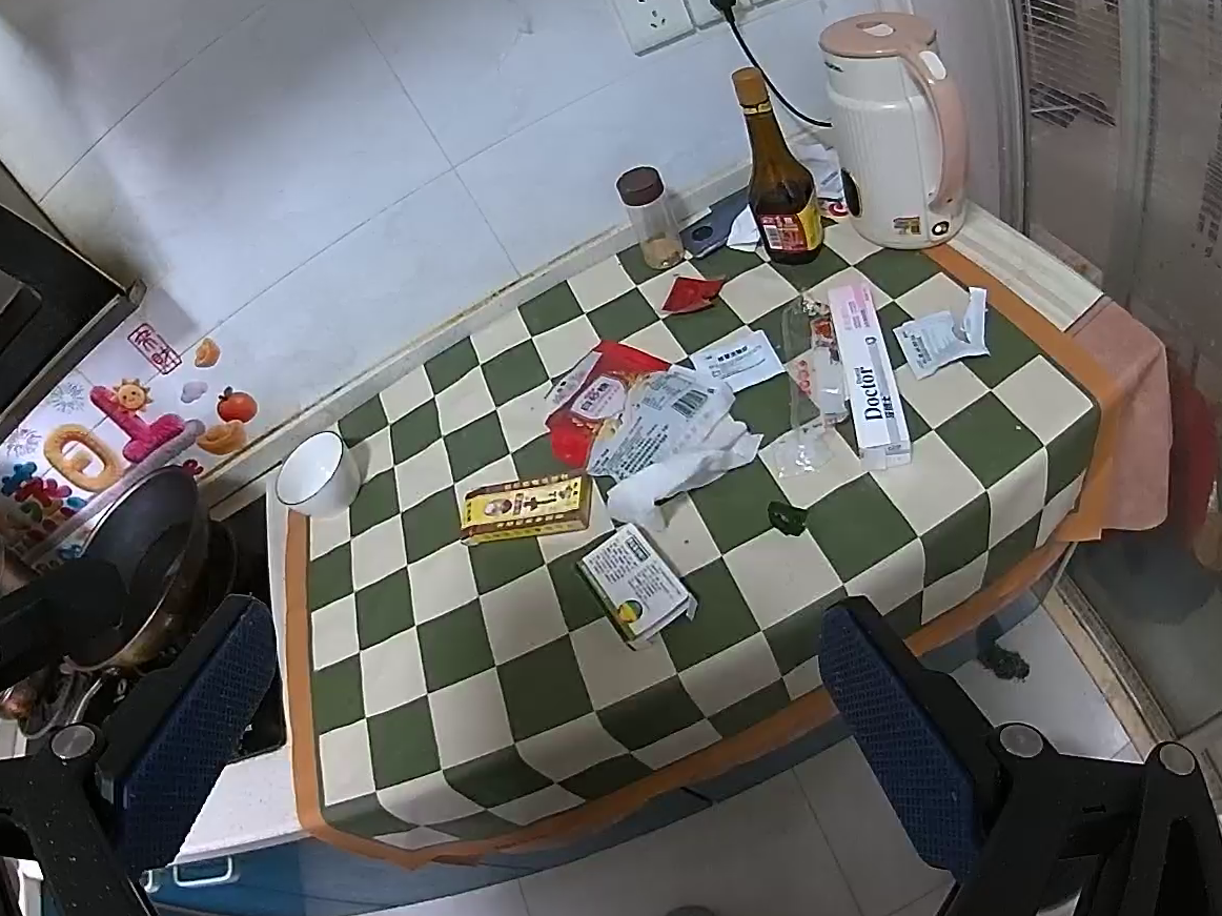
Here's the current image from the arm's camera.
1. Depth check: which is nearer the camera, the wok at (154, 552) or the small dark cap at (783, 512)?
small dark cap
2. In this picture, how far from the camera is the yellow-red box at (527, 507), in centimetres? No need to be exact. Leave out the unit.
66
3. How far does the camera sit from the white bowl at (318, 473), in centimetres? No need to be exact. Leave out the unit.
85
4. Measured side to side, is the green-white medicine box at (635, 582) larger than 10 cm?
no
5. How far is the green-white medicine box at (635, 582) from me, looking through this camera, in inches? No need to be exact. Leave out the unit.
21
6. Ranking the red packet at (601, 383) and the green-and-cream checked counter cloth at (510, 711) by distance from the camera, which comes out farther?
red packet
